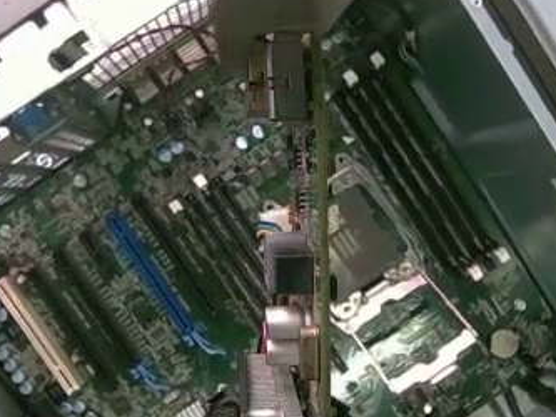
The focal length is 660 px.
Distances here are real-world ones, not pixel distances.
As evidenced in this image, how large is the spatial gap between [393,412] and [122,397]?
17.9 cm

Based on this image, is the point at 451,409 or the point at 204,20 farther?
the point at 451,409

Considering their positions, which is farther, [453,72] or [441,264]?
[441,264]

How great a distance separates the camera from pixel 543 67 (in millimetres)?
286

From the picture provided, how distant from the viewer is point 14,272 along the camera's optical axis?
0.41 metres

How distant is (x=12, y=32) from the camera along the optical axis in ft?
1.42

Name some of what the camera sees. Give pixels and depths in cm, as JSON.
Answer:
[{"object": "board", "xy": [149, 271], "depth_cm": 41.4}]

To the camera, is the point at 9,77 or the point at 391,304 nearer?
the point at 9,77

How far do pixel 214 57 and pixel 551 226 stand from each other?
214 mm

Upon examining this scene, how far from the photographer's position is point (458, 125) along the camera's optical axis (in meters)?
0.41

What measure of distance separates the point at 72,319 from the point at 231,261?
11.0 centimetres

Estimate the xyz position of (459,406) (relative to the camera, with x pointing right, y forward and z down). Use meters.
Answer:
(0.121, 0.439, 0.132)

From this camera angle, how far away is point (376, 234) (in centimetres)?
43.1

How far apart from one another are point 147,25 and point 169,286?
0.607 ft

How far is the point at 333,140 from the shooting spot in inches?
16.92

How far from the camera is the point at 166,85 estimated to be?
40.9cm

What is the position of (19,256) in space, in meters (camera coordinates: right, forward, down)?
(-0.168, 0.417, 0.031)

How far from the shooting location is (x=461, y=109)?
0.39 m
